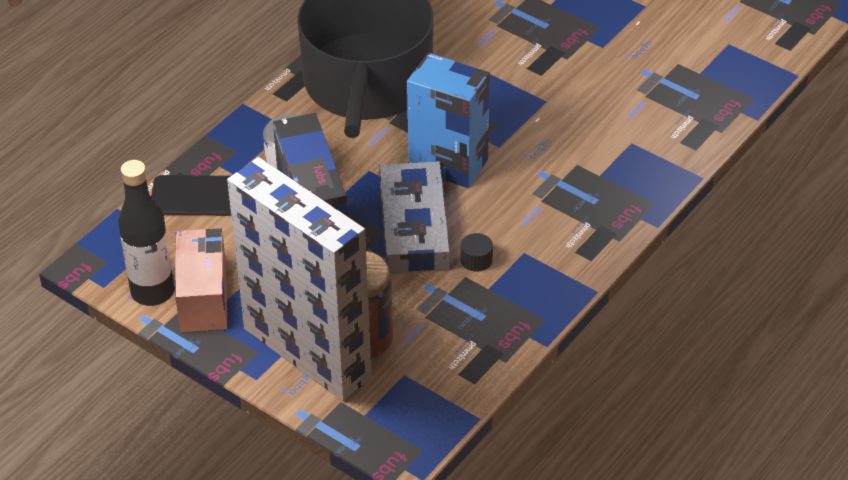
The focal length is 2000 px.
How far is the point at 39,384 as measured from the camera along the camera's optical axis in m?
3.55

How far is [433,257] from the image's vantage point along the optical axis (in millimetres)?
2719

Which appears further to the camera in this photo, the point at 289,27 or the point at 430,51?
the point at 289,27

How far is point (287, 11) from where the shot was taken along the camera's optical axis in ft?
13.96

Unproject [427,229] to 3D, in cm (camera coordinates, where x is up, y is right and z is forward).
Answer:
(1.4, 0.5, 274.1)

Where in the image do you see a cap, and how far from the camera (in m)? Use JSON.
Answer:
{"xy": [476, 252], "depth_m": 2.721}

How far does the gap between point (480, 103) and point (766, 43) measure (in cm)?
54.1

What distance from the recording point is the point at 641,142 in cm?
291.1

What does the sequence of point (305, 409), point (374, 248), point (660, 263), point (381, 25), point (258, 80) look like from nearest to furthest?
point (305, 409), point (374, 248), point (381, 25), point (660, 263), point (258, 80)

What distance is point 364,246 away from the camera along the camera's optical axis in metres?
2.42

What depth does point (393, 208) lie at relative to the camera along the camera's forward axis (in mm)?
2769

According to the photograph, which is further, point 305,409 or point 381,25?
point 381,25

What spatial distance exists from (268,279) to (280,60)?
1664 mm

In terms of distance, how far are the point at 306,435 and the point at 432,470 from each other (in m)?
0.17

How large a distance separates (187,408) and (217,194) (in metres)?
0.78

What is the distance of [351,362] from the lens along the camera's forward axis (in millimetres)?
2547

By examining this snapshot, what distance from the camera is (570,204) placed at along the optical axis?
282.6 centimetres

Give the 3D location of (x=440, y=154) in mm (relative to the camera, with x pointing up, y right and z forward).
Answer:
(121, 23, 2826)
